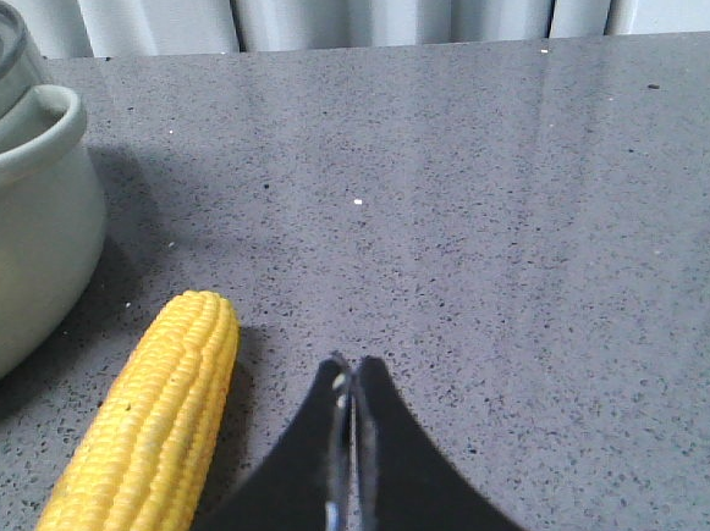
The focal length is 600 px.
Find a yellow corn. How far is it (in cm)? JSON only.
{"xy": [130, 486], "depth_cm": 19.9}
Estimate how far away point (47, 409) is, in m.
0.281
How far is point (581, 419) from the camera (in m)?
0.260
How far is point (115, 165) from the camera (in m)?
0.447
